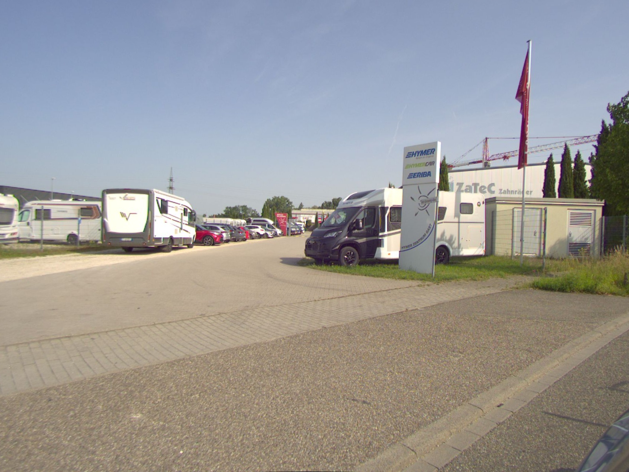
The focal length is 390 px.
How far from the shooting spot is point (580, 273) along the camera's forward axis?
1104 centimetres

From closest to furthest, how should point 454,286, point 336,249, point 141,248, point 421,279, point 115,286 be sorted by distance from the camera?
1. point 115,286
2. point 454,286
3. point 421,279
4. point 336,249
5. point 141,248

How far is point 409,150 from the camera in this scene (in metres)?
12.8

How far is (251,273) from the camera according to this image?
1074 centimetres

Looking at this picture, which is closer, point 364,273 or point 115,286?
point 115,286

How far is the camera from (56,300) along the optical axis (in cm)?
665

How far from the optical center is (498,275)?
11761 millimetres

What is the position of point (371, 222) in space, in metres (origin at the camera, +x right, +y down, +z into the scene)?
(2.03, -0.45, 13.86)

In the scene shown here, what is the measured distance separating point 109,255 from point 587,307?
1628 centimetres

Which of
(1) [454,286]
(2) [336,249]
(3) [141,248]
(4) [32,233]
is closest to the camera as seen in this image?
(1) [454,286]

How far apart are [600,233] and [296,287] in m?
16.6

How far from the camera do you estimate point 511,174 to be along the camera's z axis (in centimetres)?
4475

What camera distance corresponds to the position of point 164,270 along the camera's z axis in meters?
11.1

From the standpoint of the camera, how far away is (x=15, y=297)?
678 centimetres

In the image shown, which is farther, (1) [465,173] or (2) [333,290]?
(1) [465,173]

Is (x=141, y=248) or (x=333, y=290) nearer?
(x=333, y=290)

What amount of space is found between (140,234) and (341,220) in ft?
29.4

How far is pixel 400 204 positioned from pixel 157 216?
1091 centimetres

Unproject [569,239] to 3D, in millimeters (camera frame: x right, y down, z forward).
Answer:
(11786, 148, 18185)

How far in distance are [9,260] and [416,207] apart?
13948 millimetres

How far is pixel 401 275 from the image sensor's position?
10649mm

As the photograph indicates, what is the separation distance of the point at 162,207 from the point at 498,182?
1546 inches

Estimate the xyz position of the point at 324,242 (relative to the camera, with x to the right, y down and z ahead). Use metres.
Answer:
(0.34, 0.22, 12.95)
